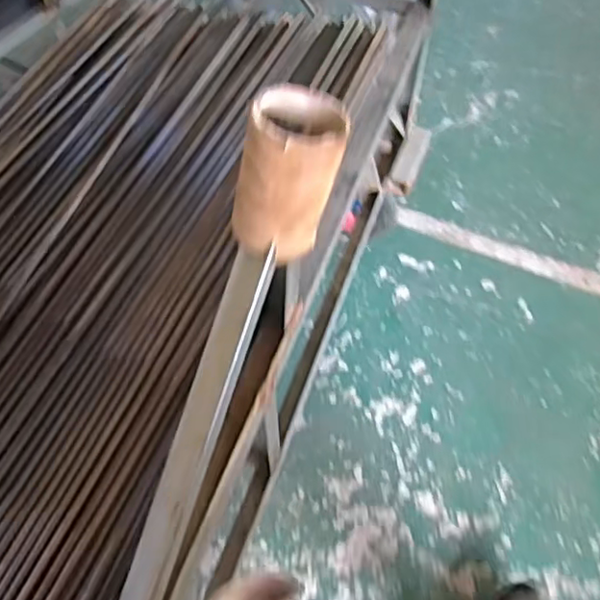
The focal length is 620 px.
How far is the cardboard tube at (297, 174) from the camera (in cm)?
57.9
